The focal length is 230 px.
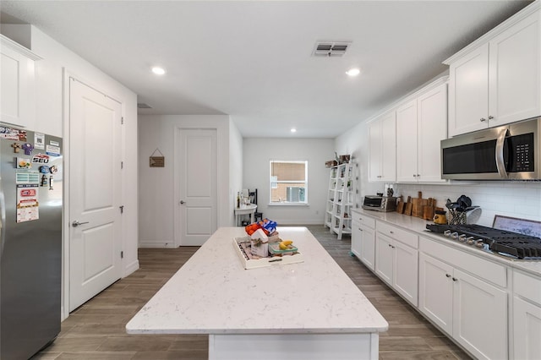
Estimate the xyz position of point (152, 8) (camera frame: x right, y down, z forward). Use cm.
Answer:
(-85, -123, 163)

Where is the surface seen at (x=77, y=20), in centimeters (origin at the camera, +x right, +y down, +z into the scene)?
(-153, -126, 180)

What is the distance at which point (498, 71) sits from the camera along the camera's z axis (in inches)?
65.4

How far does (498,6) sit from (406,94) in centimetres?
169

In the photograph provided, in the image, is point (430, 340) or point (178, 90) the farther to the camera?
point (178, 90)

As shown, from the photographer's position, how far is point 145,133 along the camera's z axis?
4355 millimetres

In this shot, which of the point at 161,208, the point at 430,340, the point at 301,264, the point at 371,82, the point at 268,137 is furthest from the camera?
the point at 268,137

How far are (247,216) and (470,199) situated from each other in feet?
14.7

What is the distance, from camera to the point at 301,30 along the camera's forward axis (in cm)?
185

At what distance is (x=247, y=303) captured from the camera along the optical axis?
93 centimetres

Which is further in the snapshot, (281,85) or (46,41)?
(281,85)

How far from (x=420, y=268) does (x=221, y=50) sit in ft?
9.16

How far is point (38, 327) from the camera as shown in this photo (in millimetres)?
1690

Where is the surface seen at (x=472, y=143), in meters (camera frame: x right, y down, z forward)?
(1.65, -0.30, 1.86)

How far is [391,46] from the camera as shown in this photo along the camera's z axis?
2084mm

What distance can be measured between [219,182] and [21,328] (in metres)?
3.02

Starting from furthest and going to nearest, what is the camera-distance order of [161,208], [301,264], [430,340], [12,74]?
[161,208] → [430,340] → [12,74] → [301,264]

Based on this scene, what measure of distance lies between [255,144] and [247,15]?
5.08 m

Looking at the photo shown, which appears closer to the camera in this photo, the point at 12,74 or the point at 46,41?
the point at 12,74

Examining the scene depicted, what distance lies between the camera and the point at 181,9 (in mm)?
1646

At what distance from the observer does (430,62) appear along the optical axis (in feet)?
7.74

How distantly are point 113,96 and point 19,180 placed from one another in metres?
1.68

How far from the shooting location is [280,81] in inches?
111
